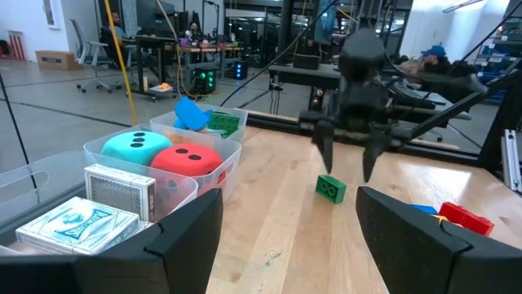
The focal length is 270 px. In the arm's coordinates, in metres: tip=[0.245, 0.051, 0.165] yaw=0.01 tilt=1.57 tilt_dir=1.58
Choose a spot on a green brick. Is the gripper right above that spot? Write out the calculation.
Green brick: at (331, 189)
Going straight down, the gripper lands: below the image
Error right in the image ~ 0.126 m
Error up in the image ~ 0.319 m
Image right, in the arm's axes = (cos(yaw), sin(yaw)) = (cos(0.01), sin(0.01)) = (1.000, 0.010)
Image up, in the arm's axes = (-sin(yaw), cos(yaw)) = (-0.010, 1.000)
Move = error right * image right + error up * image up = 0.126 * (1.000, 0.010) + 0.319 * (-0.010, 1.000) = (0.123, 0.320) m
New position = tip + move = (0.245, 0.051) + (0.123, 0.320) = (0.368, 0.371) m
Distance to move = sqrt(0.123**2 + 0.320**2) = 0.343 m
Lined up (within 0.02 m)? 0.343 >= 0.02, so no
